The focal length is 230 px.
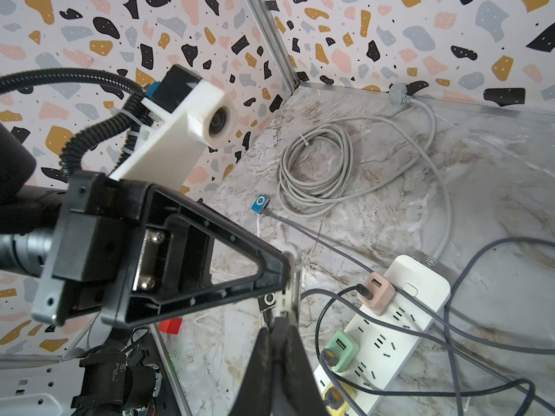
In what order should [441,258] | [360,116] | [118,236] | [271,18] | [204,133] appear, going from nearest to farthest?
[118,236], [204,133], [441,258], [360,116], [271,18]

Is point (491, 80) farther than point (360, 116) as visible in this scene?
No

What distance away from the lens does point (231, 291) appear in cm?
11.7

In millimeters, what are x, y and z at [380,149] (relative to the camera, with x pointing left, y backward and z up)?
(-209, -473, 110)

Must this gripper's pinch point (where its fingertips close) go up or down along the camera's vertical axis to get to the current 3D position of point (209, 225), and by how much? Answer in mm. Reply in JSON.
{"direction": "up", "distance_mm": 42}

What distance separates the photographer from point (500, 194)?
1.124ft

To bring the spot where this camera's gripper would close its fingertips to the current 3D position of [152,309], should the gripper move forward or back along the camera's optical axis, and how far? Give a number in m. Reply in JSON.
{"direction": "forward", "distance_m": 0.019}

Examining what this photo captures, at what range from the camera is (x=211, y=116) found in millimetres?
143

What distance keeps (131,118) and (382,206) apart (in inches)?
15.43

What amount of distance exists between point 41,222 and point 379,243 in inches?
15.83

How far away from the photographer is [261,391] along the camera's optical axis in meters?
0.064

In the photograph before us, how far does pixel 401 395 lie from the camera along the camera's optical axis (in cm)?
27.7

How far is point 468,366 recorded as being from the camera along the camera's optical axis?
27.7cm

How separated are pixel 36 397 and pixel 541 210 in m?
0.711

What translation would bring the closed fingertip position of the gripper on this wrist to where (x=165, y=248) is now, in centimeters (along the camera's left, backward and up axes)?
(5.8, -2.5, 3.1)

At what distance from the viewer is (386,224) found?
39.9 cm

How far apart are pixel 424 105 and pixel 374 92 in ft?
0.443

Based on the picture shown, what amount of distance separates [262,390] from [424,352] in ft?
1.088

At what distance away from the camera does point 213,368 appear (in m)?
0.426

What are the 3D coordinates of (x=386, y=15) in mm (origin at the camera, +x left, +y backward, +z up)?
(-204, -430, 334)

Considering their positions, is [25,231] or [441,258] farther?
[441,258]

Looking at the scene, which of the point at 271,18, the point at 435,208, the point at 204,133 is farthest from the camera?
the point at 271,18

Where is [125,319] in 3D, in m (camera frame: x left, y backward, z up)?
(0.070, -0.107, -0.047)

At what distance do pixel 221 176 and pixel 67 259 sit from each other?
0.663m

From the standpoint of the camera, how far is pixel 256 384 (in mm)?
66

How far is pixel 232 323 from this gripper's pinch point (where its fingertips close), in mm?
396

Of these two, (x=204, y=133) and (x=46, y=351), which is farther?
(x=46, y=351)
